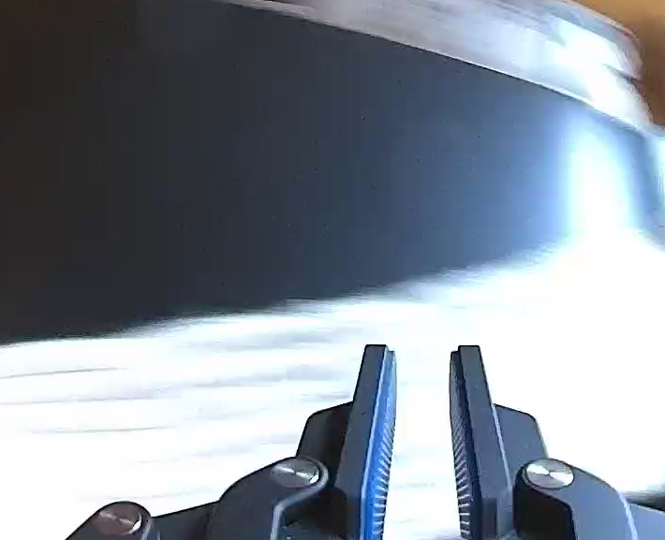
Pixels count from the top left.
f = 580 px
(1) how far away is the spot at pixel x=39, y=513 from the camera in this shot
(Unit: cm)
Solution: Roughly 18.3 centimeters.
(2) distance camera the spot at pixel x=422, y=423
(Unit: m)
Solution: That's 0.220 meters.
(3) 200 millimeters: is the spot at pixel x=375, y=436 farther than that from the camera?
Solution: No
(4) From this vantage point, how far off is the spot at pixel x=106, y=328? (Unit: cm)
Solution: Somewhere near 23.5 centimeters.
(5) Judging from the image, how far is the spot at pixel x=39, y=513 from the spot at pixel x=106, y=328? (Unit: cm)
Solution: About 8.6 centimeters.
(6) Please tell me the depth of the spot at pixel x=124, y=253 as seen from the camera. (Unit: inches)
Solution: Depth: 10.2 inches.
